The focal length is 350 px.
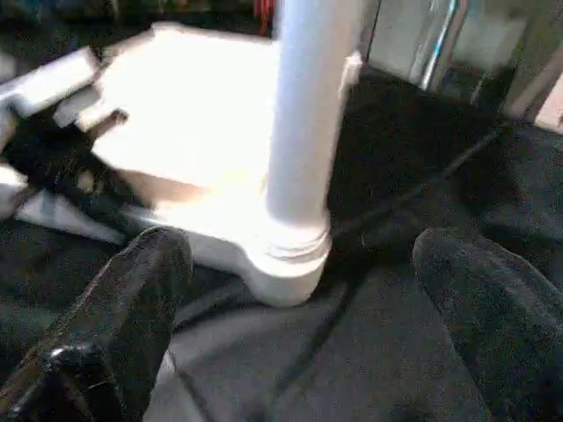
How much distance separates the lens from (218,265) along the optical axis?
266 millimetres

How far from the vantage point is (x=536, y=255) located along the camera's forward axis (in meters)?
0.309

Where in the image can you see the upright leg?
(303, 115)

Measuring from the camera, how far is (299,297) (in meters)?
0.245

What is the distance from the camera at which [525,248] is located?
31.6 cm

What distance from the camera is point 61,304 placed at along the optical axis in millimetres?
231

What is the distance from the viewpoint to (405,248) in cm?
30.4
